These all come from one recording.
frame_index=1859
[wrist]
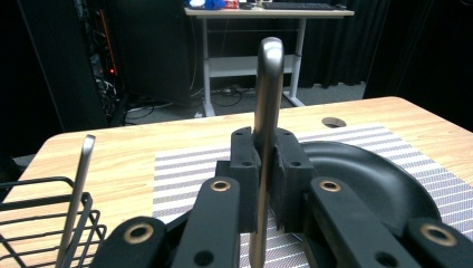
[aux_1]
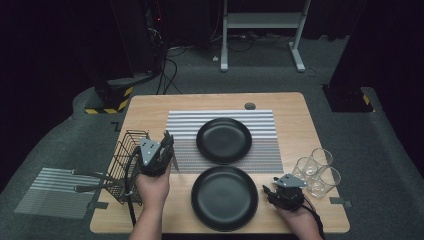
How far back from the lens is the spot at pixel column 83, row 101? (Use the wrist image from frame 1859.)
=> Depth: 1.26m.
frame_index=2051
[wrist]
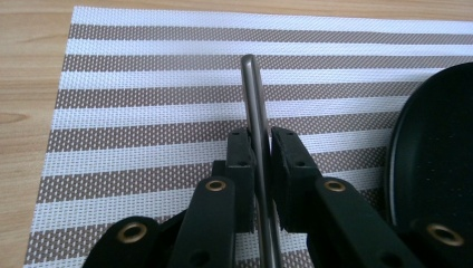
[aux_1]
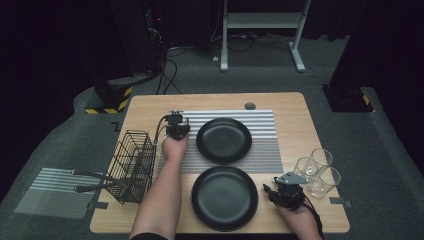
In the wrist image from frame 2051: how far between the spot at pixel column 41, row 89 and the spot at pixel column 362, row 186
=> ~0.17m
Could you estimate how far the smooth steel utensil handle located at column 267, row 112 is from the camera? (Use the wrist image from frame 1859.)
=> The camera is 0.09m from the smooth steel utensil handle located at column 267, row 112.
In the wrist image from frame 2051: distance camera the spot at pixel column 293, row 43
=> The depth is 0.16m.
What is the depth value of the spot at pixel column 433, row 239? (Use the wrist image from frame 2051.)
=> The spot at pixel column 433, row 239 sits about 0.05m away.
